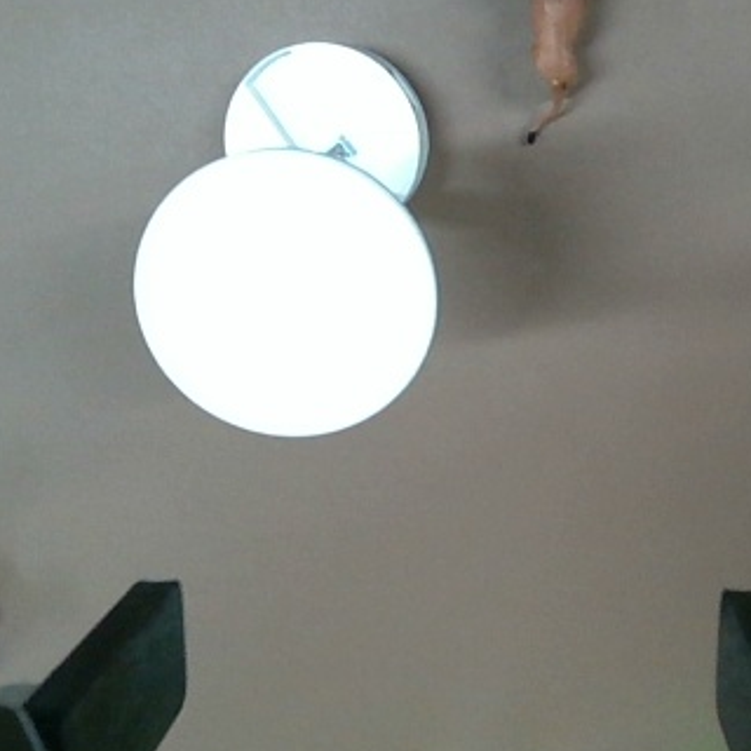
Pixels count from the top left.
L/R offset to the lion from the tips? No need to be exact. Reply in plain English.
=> Best guess: 4 centimeters right.
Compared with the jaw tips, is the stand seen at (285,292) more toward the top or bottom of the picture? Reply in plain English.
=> The stand seen at (285,292) is nearer the top of the picture than the jaw tips.
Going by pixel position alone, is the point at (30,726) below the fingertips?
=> Yes.
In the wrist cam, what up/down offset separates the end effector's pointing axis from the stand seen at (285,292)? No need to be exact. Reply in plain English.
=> I'd say 5 centimeters up.
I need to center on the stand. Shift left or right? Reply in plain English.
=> Pretty sure it's left.
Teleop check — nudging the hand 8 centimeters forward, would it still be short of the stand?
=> Yes
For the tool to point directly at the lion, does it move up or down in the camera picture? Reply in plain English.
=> Up, as the camera sees it.
